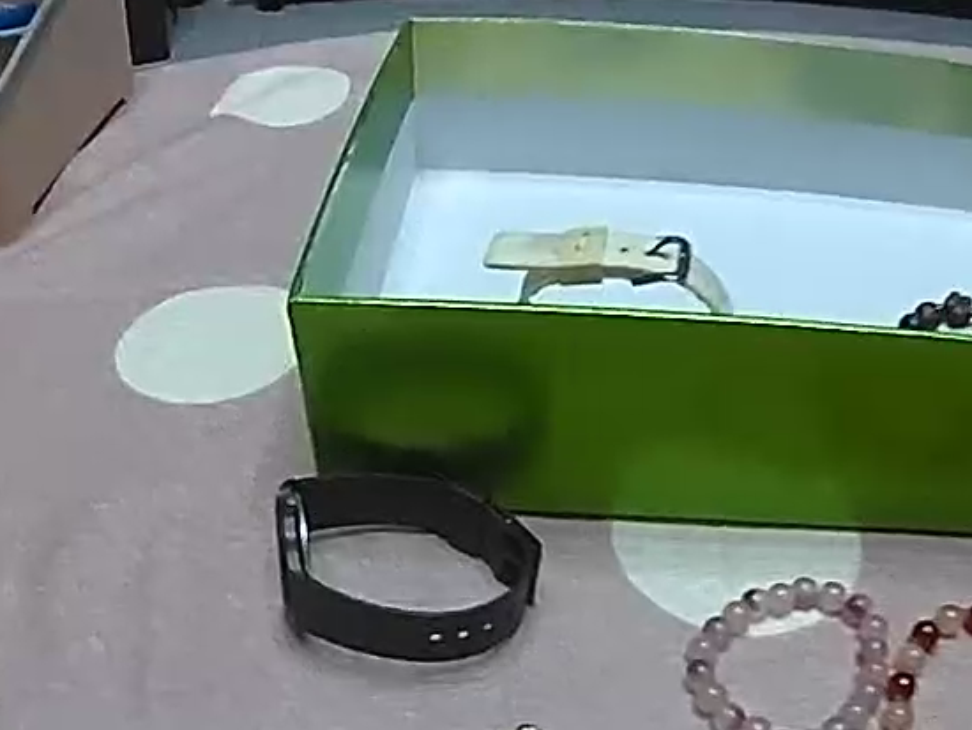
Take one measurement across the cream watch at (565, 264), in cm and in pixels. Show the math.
True span ≈ 6.7 cm
Edge pixels: (483, 259), (712, 273)
Span in pixels = √((712 - 483)² + (273 - 259)²) = 229 px
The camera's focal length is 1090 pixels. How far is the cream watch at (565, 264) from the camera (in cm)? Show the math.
Depth = focal length × true span / span in pixels = 1090 × 6.7 / 229 = 31.9 cm
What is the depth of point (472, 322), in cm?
26.6
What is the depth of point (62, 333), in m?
0.38
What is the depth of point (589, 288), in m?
0.32
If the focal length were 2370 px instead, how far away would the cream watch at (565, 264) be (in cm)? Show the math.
Depth = focal length × true span / span in pixels = 2370 × 6.7 / 229 = 69.3 cm
